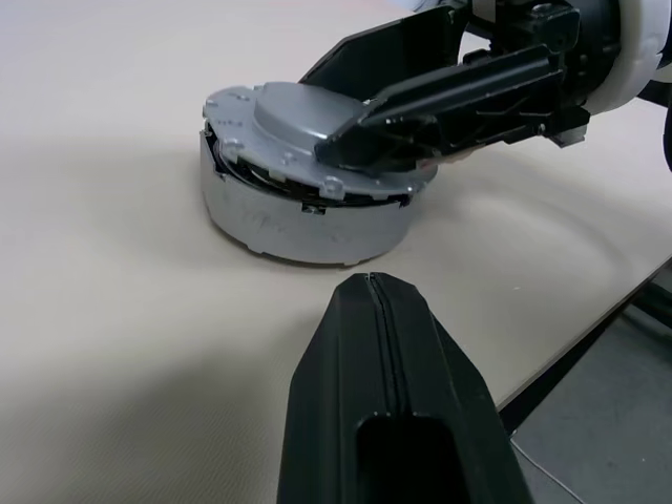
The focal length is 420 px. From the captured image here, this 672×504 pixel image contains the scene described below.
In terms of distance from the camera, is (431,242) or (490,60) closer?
(490,60)

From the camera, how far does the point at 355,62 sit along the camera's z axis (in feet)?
0.54

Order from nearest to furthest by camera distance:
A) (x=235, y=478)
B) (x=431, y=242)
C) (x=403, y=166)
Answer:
(x=235, y=478) → (x=403, y=166) → (x=431, y=242)

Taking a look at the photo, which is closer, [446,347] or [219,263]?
[446,347]

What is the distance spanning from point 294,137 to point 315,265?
0.05 meters

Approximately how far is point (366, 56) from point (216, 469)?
153mm

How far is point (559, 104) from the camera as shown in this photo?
0.413 ft

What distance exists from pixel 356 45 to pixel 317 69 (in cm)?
1.8

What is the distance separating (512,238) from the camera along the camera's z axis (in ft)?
0.64

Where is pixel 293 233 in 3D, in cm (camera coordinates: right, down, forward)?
(-1.4, -0.7, 13.8)

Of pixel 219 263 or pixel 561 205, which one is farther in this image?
pixel 561 205

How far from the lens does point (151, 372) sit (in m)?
0.11

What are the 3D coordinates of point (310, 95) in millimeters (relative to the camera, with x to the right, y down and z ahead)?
(-10, -60, 155)

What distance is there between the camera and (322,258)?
147 millimetres

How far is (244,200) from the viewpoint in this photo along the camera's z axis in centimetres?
13.4

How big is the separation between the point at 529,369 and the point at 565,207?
12.6cm

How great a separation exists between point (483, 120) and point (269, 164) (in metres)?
0.06

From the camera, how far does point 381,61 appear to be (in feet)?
0.55

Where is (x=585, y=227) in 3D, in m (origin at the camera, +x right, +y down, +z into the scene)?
(0.133, -0.014, 0.219)

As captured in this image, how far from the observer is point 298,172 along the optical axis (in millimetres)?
125

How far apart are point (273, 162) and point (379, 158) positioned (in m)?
0.03

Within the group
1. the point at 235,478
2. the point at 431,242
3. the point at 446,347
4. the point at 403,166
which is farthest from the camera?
the point at 431,242

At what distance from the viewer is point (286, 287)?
0.14 meters
